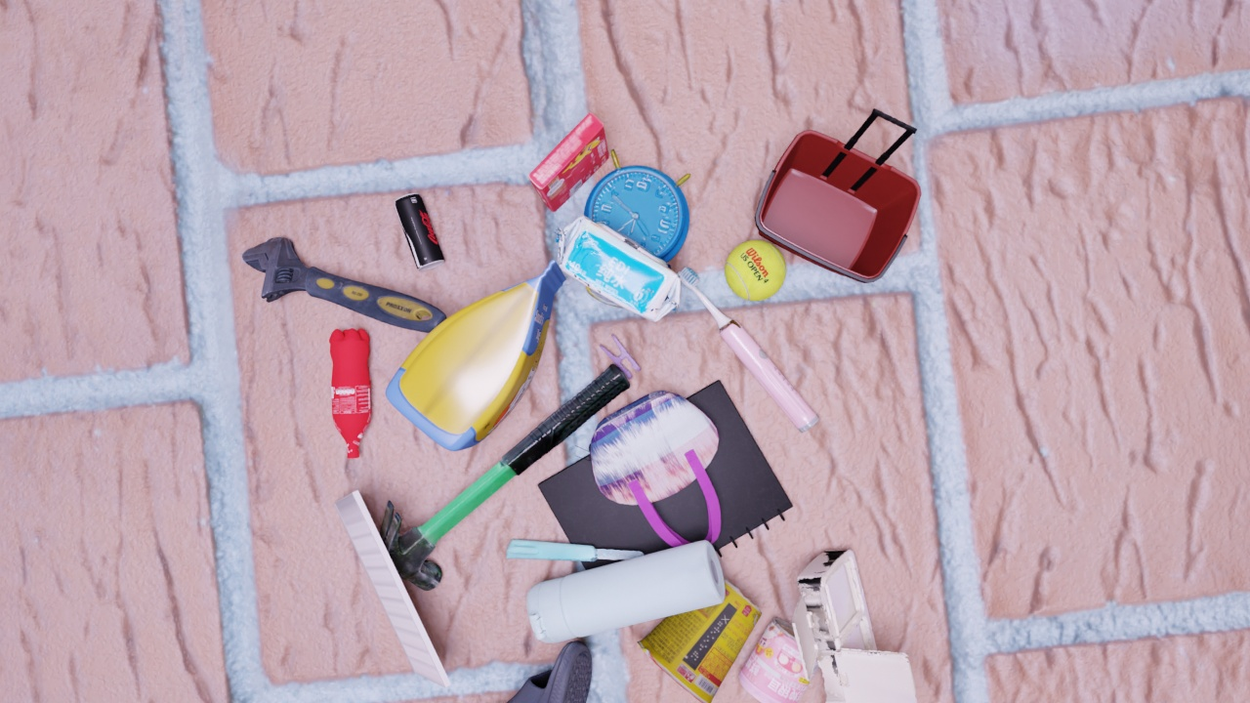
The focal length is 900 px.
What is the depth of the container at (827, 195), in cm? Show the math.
Opposite edges: (884, 112), (812, 263)
Real size parallel to the image plane ≈ 16.6 cm
Size in the image = √((884 − 812)² + (263 − 112)²) = 167 px
Depth = focal length × real size ÷ size in the image = 900 × 16.6 ÷ 167 = 89.5 cm
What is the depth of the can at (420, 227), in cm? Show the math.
Opposite edges: (405, 195), (431, 267)
Real size parallel to the image plane ≈ 8.4 cm
Size in the image = √((431 − 405)² + (267 − 195)²) = 77 px
Depth = focal length × real size ÷ size in the image = 900 × 8.4 ÷ 77 = 98.2 cm
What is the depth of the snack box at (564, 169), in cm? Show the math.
Opposite edges: (603, 126), (538, 193)
Real size parallel to the image plane ≈ 9.7 cm
Size in the image = √((603 − 538)² + (193 − 126)²) = 93 px
Depth = focal length × real size ÷ size in the image = 900 × 9.7 ÷ 93 = 93.9 cm
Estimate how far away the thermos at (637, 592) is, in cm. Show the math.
Opposite edges: (528, 617), (723, 568)
Real size parallel to the image plane ≈ 20.8 cm
Size in the image = √((723 − 528)² + (617 − 568)²) = 201 px
Depth = focal length × real size ÷ size in the image = 900 × 20.8 ÷ 201 = 93.1 cm
